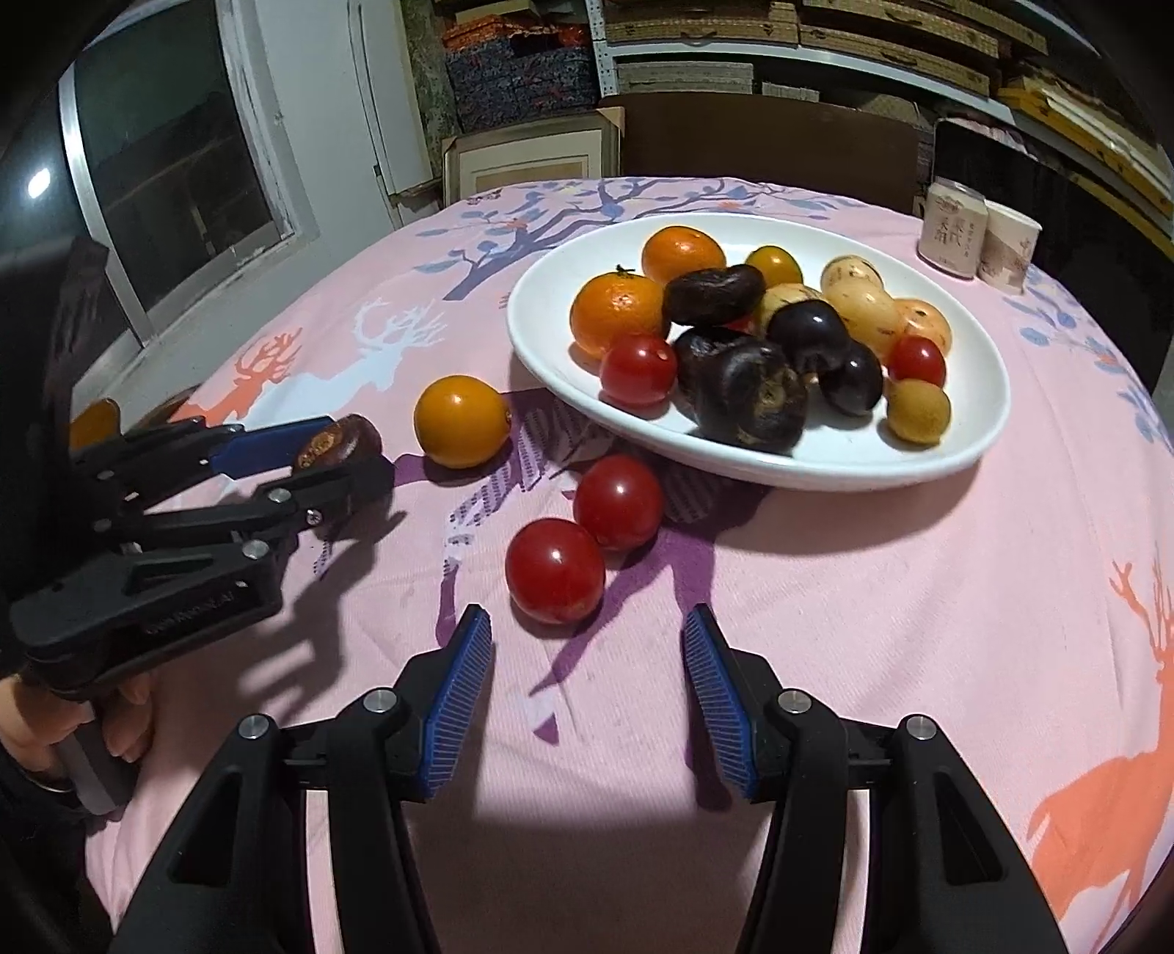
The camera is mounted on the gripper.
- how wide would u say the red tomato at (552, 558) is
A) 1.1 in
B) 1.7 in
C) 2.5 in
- A
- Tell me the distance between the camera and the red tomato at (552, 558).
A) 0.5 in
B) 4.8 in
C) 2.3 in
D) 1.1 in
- B
